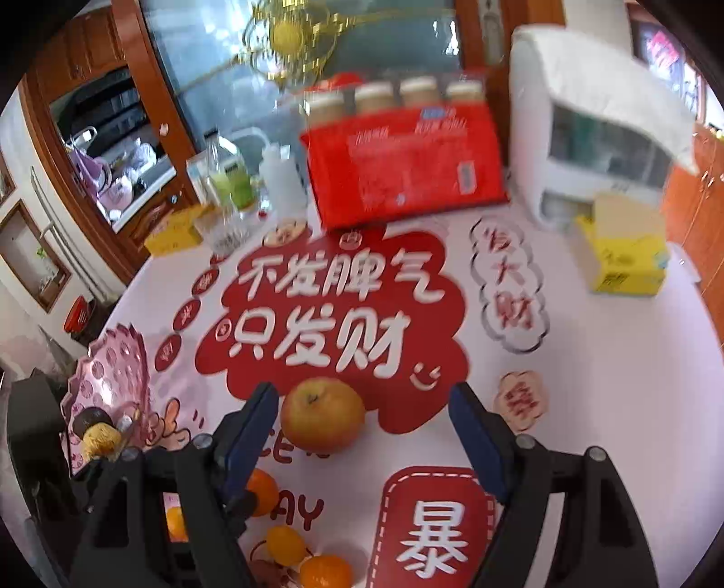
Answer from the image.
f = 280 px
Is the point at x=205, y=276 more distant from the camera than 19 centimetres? Yep
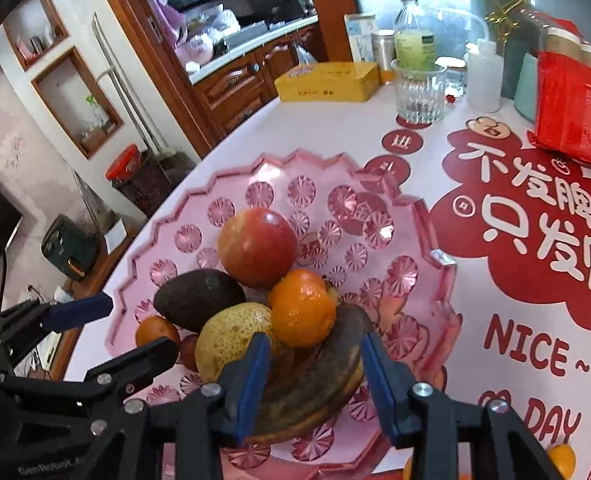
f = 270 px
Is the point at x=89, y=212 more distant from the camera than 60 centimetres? Yep
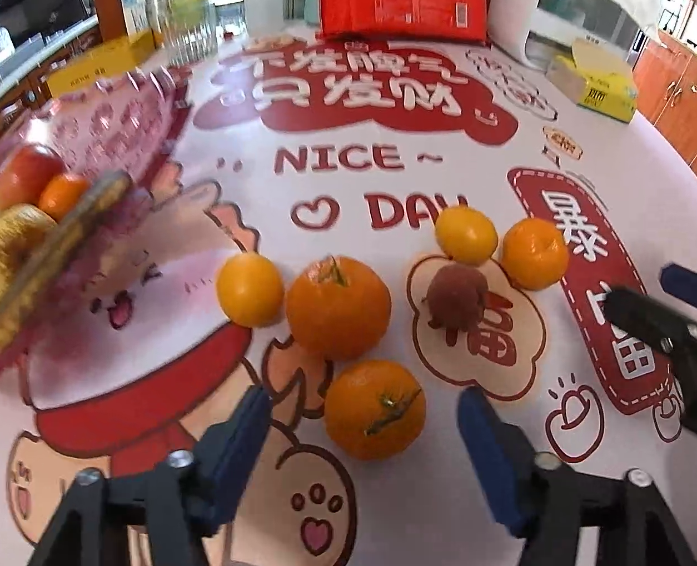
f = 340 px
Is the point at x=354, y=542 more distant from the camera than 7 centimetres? Yep
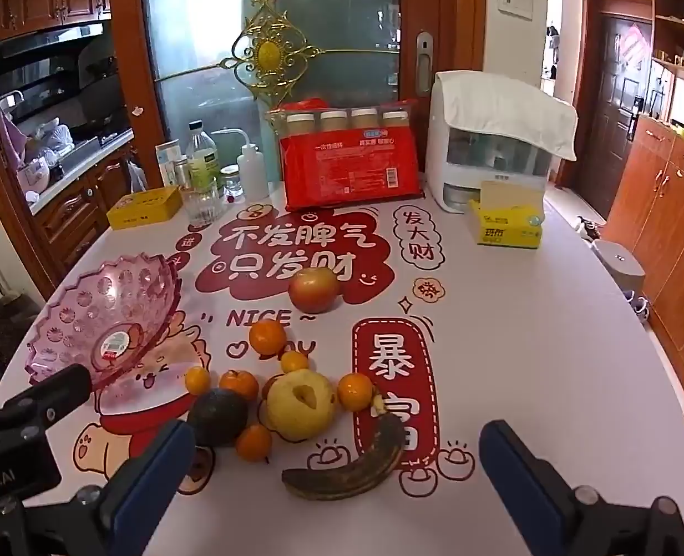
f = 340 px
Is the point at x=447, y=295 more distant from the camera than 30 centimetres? Yep
